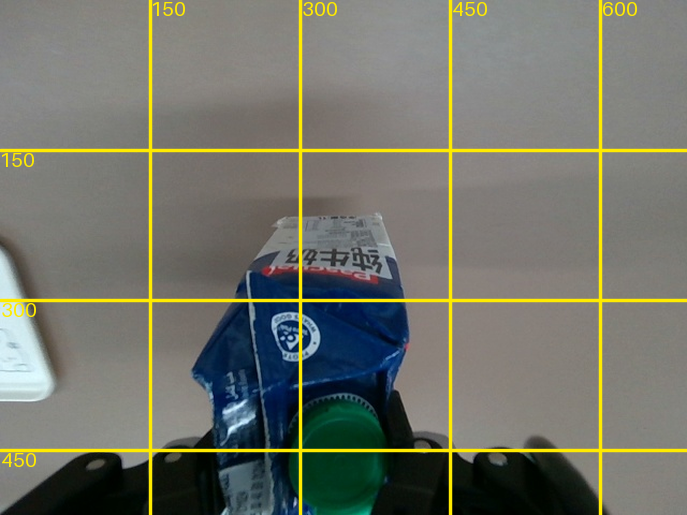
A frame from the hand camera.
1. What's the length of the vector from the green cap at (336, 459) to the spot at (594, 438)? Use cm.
about 51.8 centimeters
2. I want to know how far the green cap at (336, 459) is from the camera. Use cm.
about 11.8 centimeters
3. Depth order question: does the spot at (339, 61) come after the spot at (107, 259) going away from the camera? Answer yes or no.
no
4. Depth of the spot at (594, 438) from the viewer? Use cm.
about 50.3 centimeters
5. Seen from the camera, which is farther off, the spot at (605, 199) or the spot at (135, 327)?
the spot at (135, 327)
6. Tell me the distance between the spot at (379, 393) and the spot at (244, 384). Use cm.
about 4.1 centimeters
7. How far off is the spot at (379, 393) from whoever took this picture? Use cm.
about 13.0 centimeters
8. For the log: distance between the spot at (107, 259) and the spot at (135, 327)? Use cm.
about 8.7 centimeters
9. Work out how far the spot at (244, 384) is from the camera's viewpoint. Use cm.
about 12.1 centimeters
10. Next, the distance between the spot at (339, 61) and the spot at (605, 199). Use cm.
about 27.4 centimeters
